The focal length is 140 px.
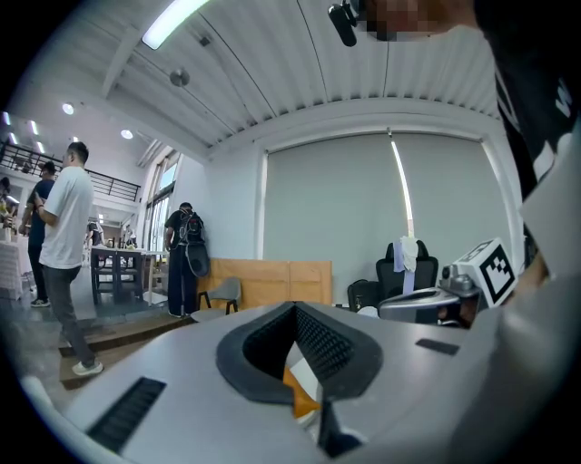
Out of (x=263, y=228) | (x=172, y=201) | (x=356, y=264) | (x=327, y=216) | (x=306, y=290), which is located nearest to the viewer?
(x=306, y=290)

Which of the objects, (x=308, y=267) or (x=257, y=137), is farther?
(x=257, y=137)

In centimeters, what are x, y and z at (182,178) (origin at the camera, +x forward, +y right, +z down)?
(245.5, -245.2, -121.2)

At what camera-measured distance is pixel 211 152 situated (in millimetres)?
2019

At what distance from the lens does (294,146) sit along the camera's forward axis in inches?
69.65

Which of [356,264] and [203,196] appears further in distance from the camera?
[203,196]

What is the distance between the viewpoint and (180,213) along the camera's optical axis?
1.570 meters

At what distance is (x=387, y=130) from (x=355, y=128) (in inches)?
17.23

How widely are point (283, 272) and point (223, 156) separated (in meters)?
2.121

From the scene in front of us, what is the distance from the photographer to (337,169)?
5.052ft

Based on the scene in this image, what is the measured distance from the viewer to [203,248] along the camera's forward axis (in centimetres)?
166.8

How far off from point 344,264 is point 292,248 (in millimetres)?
610

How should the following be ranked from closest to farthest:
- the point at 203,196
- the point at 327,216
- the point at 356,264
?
the point at 356,264, the point at 327,216, the point at 203,196

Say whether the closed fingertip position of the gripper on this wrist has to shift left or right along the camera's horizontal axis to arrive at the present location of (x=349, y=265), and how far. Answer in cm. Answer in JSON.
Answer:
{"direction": "right", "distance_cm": 61.0}

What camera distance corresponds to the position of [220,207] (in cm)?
184.5

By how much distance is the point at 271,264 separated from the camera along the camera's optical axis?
1415 mm

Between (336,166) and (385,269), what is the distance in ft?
4.197

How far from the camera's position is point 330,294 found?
1.179 meters

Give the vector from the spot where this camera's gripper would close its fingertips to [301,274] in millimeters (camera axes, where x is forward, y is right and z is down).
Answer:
(1185, 89, 358)

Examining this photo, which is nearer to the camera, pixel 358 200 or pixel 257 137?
pixel 358 200

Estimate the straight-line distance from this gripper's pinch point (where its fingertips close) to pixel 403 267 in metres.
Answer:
1.212

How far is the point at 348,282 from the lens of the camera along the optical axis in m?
1.377

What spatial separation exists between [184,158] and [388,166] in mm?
4077

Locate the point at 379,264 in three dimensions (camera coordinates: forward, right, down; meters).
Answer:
(1.074, 0.779, 0.285)

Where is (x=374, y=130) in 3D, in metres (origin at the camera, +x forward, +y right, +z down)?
(1.377, 1.074, -1.322)

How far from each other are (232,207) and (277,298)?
128.2 cm

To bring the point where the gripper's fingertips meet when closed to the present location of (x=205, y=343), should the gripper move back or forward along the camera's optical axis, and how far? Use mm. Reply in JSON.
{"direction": "back", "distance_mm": 61}
